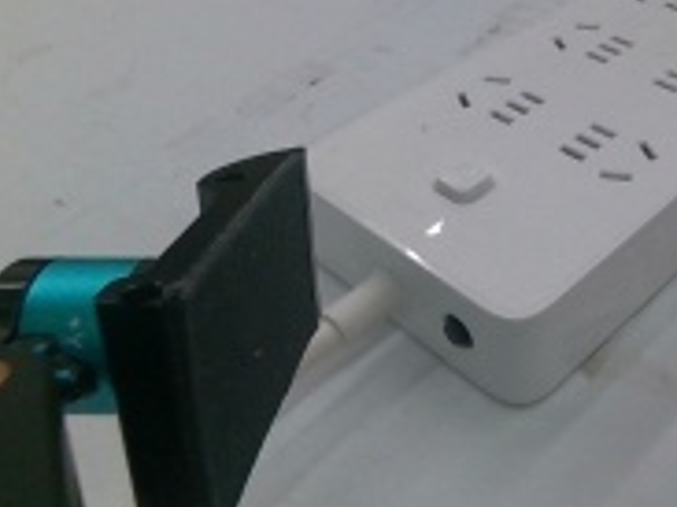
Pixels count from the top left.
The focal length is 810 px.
Operator: How distant is pixel column 667, row 190 from the strip at column 623, row 138?
Options: 23 mm | 13 mm
Robot: 23 mm
Operator: how far is it pixel column 553, row 320 to pixel column 183, row 283
Options: 202 mm | 110 mm
Robot: 110 mm
Operator: Tell me the distance between the camera and the strip at column 623, row 138.
Options: 200 mm | 106 mm | 29 mm | 56 mm
Robot: 200 mm
